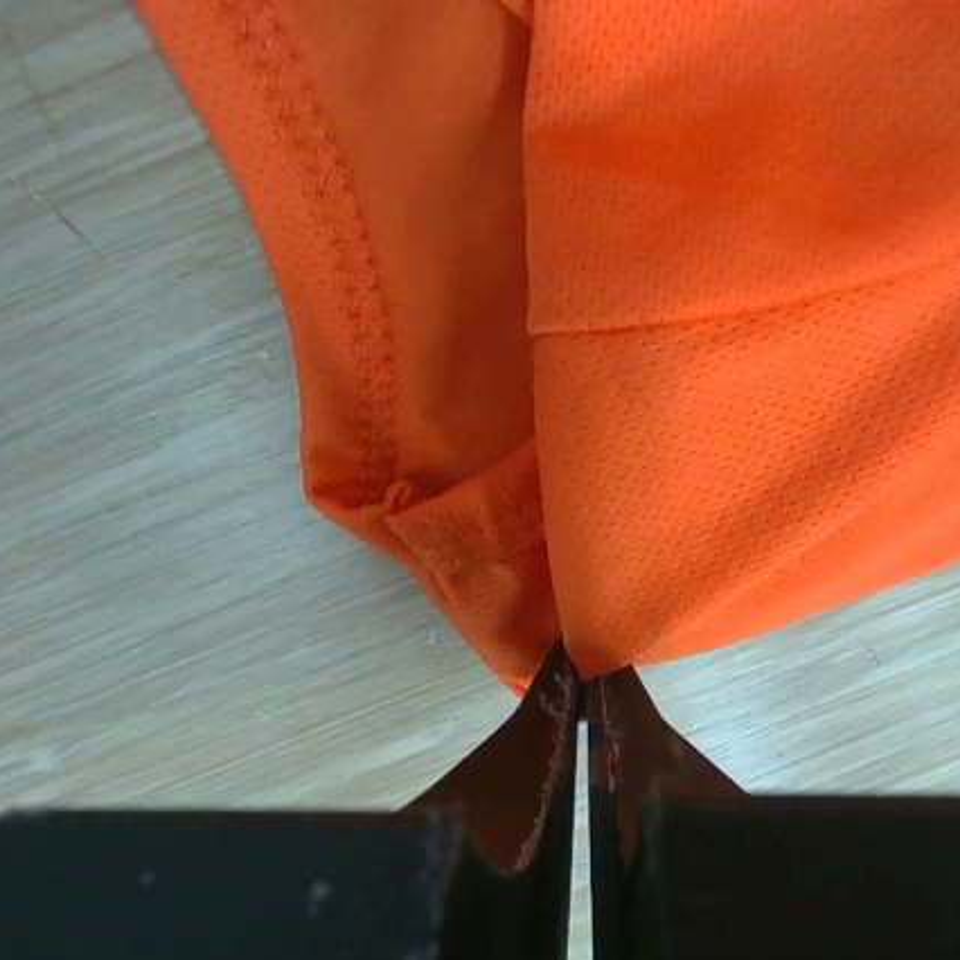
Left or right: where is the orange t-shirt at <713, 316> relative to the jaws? right
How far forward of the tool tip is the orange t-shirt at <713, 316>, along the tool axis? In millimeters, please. roughly 13 millimeters
